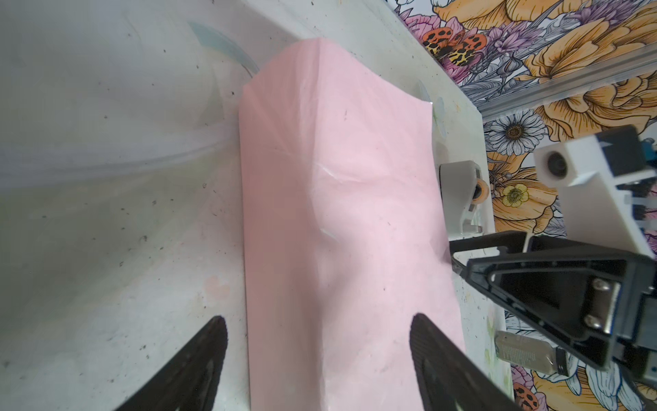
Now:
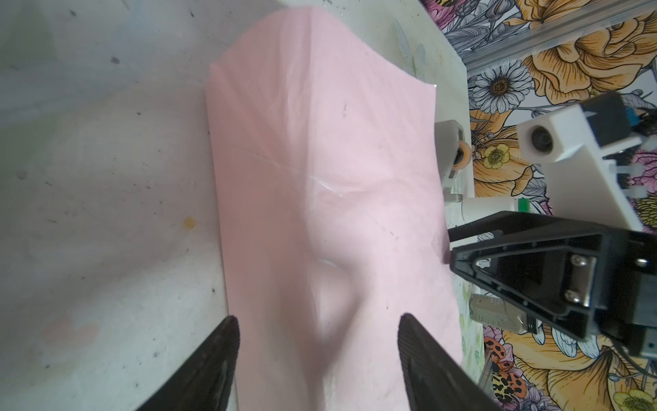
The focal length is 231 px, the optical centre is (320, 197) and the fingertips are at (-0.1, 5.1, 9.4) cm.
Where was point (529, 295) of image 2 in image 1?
[546, 316]
